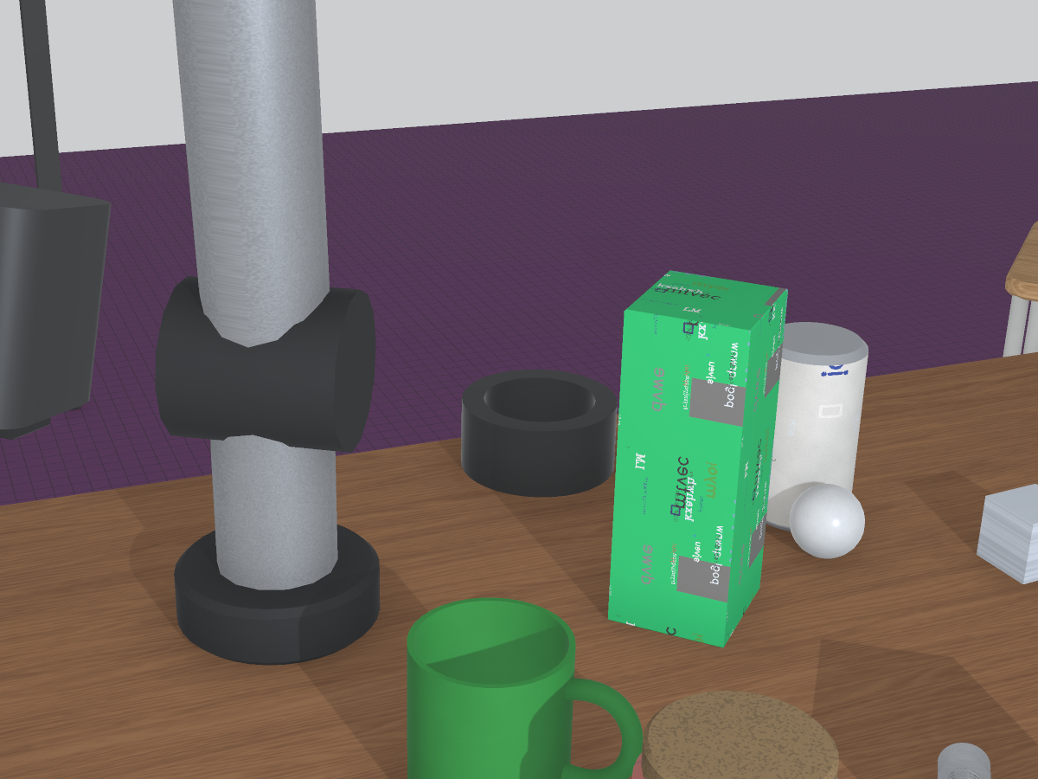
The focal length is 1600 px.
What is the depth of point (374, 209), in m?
4.530
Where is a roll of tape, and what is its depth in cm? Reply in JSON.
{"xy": [538, 445], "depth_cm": 104.8}
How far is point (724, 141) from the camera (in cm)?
534.3
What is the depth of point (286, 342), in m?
0.815
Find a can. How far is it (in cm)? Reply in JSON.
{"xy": [816, 414], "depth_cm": 98.9}
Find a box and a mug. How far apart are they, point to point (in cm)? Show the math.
Box: at (695, 453), depth ≈ 86.0 cm
Mug: at (502, 714), depth ≈ 71.3 cm
Difference in the image plane ≈ 15.0 cm
Depth difference = 86.0 − 71.3 = 14.7 cm
Distance = √(difference in the image plane² + depth difference²) = √(15.0² + 14.7²) = 21.0 cm
